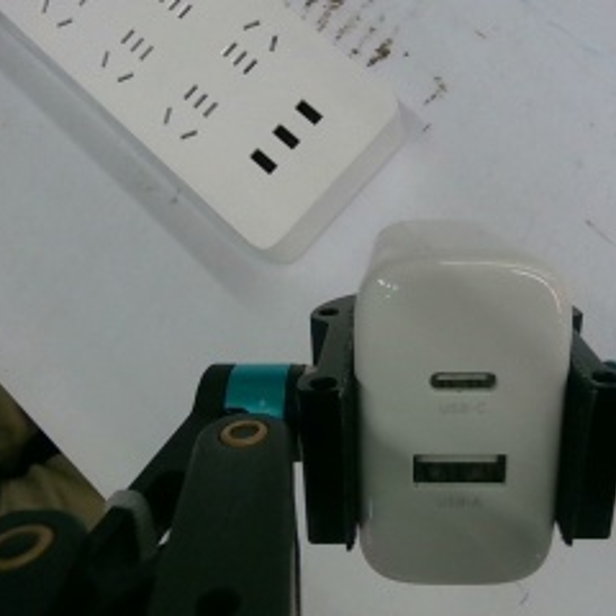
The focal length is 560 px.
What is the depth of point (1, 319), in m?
0.27
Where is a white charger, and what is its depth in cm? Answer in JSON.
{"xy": [463, 309], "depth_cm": 8.1}
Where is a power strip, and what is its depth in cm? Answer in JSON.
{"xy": [268, 121], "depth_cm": 23.3}
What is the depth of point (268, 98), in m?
0.23
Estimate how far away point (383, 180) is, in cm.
25.5
